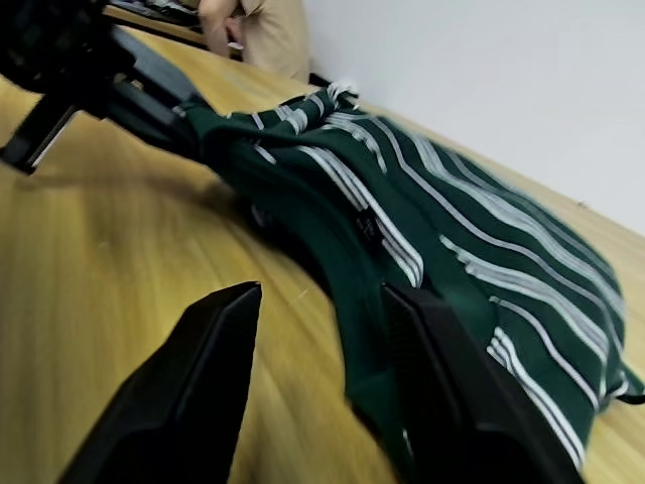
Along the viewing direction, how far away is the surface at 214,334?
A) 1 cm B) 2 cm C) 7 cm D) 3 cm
C
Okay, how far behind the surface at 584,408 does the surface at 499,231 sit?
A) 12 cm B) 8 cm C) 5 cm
C
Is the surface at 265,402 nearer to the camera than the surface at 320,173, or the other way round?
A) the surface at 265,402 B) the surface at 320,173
A
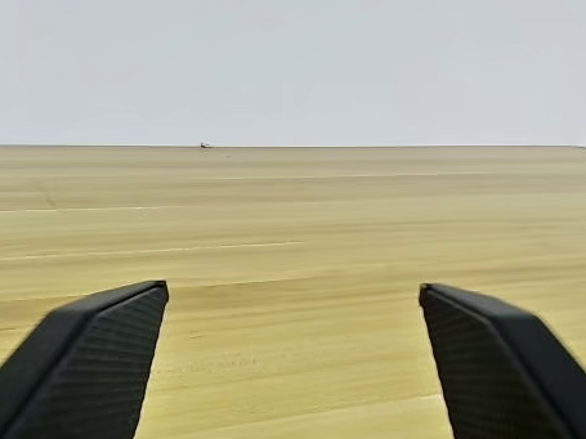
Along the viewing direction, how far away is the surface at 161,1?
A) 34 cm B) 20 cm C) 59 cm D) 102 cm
C
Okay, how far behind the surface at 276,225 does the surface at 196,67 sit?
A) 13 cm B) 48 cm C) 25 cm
C
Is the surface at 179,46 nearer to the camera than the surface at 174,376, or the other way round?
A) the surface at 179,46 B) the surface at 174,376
B
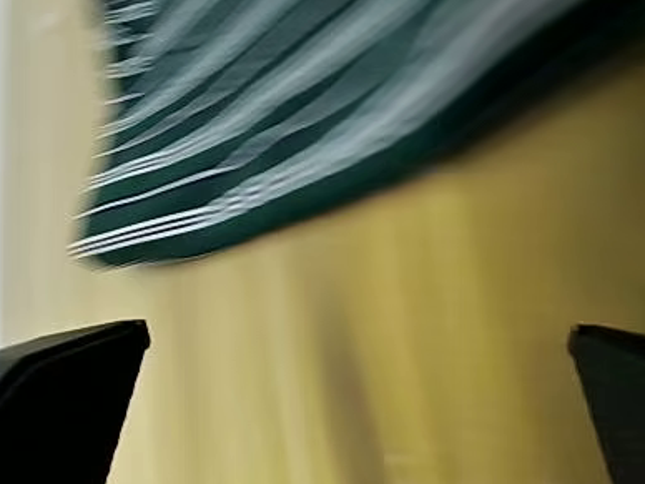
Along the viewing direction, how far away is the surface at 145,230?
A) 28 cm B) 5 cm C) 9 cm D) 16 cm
A
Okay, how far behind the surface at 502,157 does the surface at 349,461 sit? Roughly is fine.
3 cm
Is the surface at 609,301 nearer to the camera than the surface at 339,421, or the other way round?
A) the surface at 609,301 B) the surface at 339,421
A
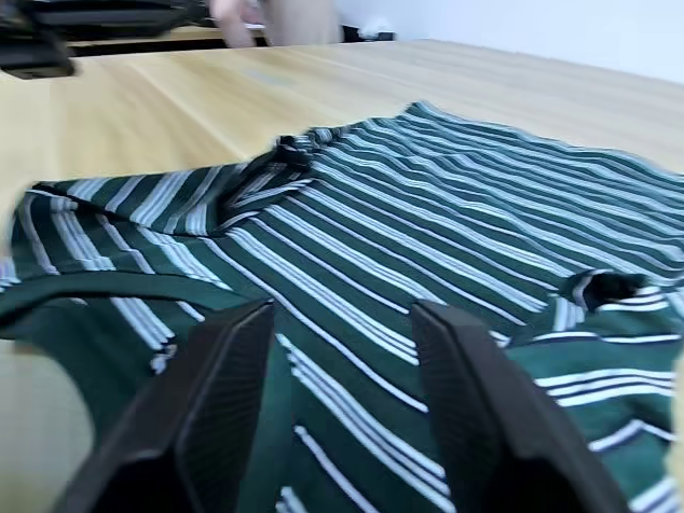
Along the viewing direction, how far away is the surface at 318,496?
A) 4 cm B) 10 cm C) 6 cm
B
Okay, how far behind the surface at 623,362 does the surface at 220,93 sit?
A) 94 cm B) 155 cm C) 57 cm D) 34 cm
D
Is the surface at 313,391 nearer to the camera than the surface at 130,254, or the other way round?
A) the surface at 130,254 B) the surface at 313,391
B
